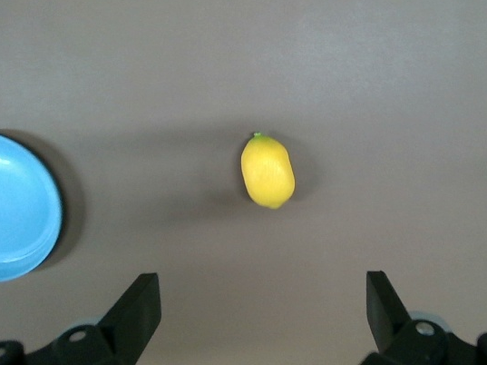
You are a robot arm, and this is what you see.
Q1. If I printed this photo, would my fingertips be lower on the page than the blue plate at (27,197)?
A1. Yes

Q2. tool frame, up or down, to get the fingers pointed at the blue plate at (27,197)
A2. Down

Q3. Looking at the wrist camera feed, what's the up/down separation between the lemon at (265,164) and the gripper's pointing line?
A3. Up: 12 millimeters

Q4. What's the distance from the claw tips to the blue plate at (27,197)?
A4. 443 millimeters

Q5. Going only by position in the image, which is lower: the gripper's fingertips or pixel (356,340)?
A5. Pixel (356,340)

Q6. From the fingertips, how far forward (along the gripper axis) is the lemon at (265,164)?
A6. 247 millimeters

